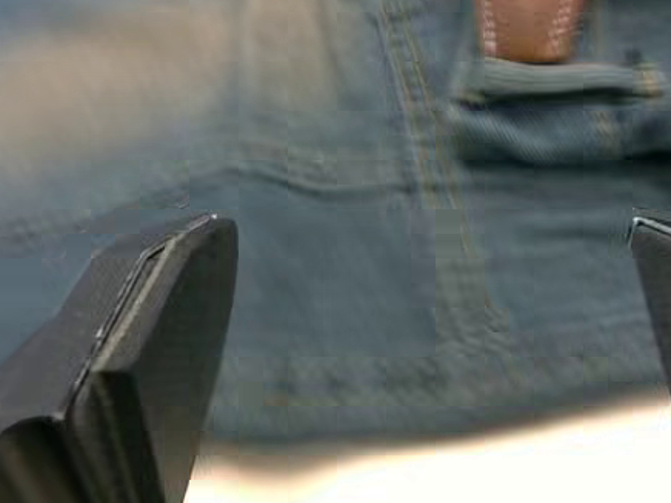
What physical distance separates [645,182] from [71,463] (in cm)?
14.9

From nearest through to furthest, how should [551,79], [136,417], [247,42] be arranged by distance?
[136,417] < [551,79] < [247,42]

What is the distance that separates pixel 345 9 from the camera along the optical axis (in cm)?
24.3

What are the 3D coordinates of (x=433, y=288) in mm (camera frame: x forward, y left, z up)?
(155, -25, -9)

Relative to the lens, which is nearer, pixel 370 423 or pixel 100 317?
pixel 100 317

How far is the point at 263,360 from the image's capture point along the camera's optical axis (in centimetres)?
15.5

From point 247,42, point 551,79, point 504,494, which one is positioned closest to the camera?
point 504,494

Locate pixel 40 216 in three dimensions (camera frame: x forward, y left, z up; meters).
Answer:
(0.212, 0.099, 0.012)

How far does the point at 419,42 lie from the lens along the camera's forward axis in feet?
0.71

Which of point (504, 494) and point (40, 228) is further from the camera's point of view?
point (40, 228)

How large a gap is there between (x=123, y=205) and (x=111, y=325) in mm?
145

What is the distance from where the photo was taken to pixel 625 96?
0.17 meters

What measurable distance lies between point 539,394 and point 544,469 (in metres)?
0.02

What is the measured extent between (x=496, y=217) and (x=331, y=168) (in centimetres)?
5.6

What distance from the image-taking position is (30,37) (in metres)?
0.28

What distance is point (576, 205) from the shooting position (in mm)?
155

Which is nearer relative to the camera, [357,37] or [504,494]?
[504,494]

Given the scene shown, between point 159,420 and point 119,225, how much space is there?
0.459 ft

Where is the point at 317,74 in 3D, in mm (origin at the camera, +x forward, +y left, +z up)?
(223, 6, 65)

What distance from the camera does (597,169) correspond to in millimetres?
160

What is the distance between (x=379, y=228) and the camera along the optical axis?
172mm

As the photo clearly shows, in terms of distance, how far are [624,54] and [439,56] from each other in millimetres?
61

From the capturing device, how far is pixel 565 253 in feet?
0.49
